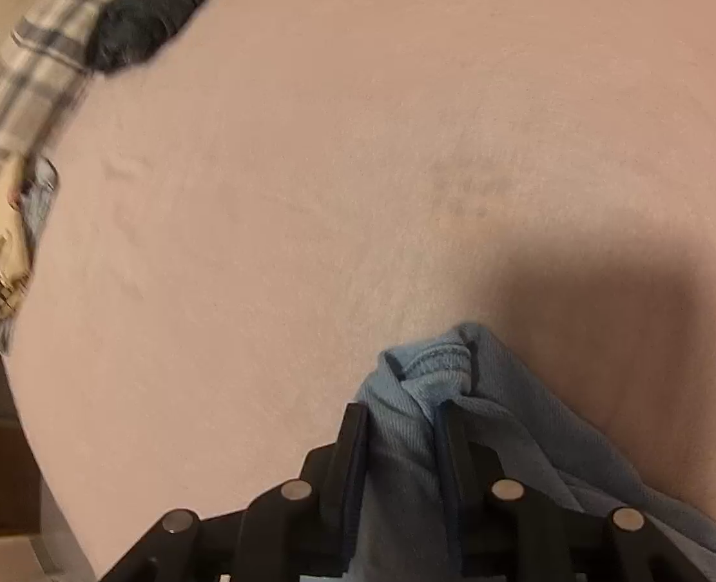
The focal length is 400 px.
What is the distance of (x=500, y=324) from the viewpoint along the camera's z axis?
0.13 metres

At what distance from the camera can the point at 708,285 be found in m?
0.10

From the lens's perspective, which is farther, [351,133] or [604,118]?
[351,133]

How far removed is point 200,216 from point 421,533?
187mm

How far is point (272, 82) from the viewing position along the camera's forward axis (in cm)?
22.3

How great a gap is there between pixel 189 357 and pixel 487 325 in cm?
14.1

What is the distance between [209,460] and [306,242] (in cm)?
11.1

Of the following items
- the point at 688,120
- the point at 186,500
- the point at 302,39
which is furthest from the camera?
the point at 302,39

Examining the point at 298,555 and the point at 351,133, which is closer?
the point at 298,555

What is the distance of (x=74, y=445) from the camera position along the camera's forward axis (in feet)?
0.77

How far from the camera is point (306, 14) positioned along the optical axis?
238mm

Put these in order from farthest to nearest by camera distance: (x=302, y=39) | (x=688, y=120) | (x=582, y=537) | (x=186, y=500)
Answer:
(x=302, y=39), (x=186, y=500), (x=688, y=120), (x=582, y=537)

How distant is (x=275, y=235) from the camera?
178mm

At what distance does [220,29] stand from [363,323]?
30.7 centimetres

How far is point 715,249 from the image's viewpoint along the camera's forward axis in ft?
0.34

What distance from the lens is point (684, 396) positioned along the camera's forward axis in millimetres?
102

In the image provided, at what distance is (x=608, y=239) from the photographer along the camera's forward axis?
12.5 cm

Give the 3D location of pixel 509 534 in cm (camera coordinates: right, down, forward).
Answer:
(2.9, 4.9, 6.5)

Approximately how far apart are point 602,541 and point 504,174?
0.13 m

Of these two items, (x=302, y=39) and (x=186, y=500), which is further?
(x=302, y=39)

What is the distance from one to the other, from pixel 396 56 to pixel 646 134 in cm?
13.4

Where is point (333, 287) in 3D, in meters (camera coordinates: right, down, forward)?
(-0.010, -0.001, 0.157)

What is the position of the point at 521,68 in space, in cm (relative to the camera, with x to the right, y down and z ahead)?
(7.5, -10.9, 15.8)
